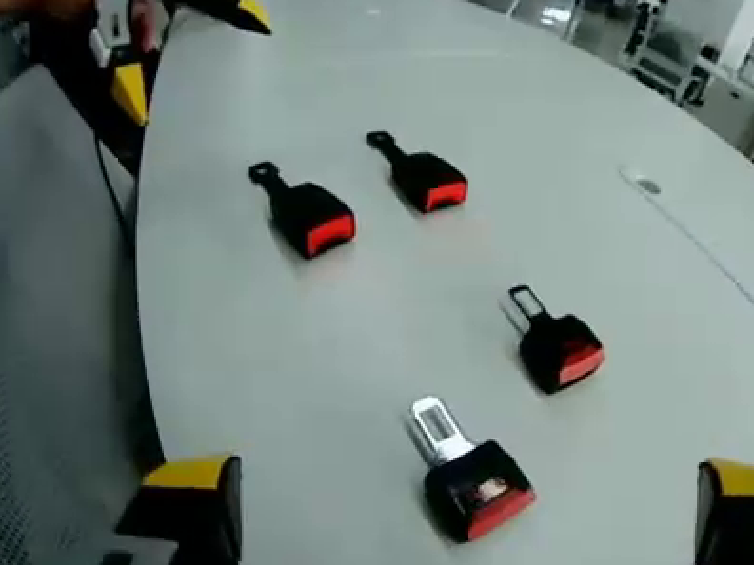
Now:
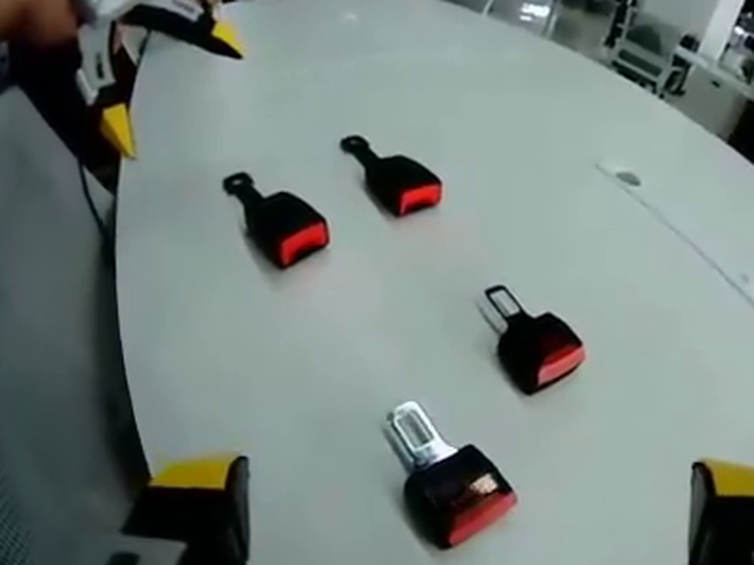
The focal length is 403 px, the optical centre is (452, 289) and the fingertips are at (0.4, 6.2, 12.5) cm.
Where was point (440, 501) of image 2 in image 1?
[460, 496]
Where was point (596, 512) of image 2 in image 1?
[610, 513]
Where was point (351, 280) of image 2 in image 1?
[375, 274]
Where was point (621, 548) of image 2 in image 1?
[632, 549]
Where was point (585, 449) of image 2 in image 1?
[602, 450]
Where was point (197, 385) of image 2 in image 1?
[214, 375]
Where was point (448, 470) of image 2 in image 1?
[467, 466]
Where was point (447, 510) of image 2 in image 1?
[466, 505]
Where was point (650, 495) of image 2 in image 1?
[661, 498]
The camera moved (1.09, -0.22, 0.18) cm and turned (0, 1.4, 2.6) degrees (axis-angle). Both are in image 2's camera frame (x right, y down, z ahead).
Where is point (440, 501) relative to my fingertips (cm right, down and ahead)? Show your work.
Match in image 1: (460, 496)
Lens distortion: too large to triangulate
Estimated depth ≈ 18.8 cm
Right of the camera ≈ -0.6 cm
Down from the camera ≈ 11.0 cm
Offset = (right, down, depth) - fingertips = (-0.6, 11.0, 18.8) - (0.4, 6.2, 12.5) = (-1.0, 4.8, 6.3) cm
Would the fingertips close on that exact spot? no
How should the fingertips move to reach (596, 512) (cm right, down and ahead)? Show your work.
Match in image 1: (610, 513)
Lens distortion: too large to triangulate
Estimated depth ≈ 21.5 cm
Right of the camera ≈ 9.2 cm
Down from the camera ≈ 14.2 cm
Offset = (right, down, depth) - fingertips = (9.2, 14.2, 21.5) - (0.4, 6.2, 12.5) = (8.8, 8.0, 9.0) cm
Would the fingertips close on that exact spot? no
